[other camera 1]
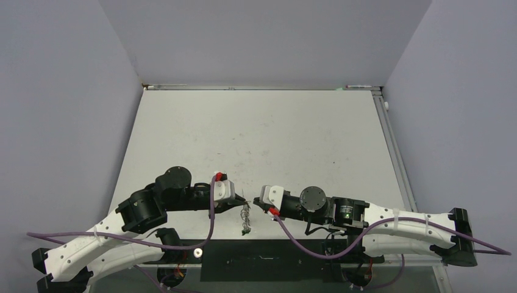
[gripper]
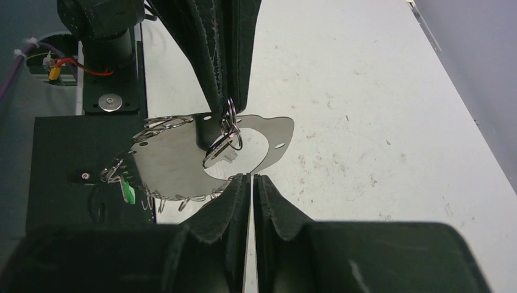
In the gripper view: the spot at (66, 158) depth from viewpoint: 0.323 meters
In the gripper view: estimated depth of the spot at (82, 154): 0.331 meters
